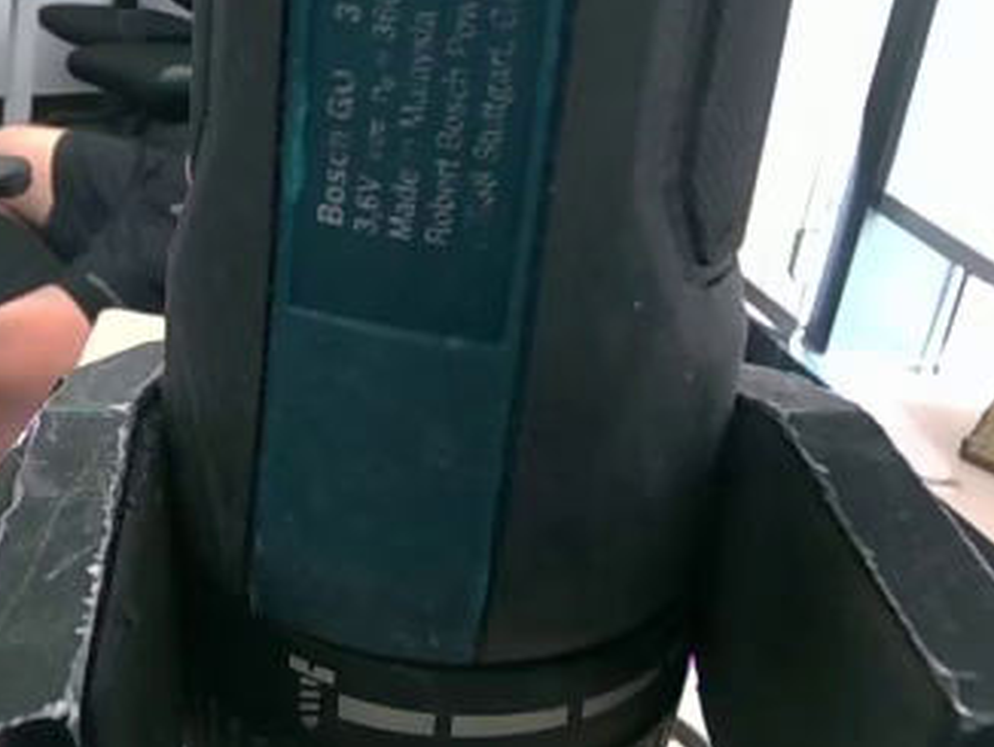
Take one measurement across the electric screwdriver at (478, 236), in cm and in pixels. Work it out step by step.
Physical size: about 3.2 cm
Opposite edges: (182, 219), (733, 252)
Apparent size = sqrt((733 - 182)^2 + (252 - 219)^2) = 552 px
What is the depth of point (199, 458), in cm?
7.6
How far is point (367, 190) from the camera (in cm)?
6.5
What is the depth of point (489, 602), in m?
0.073
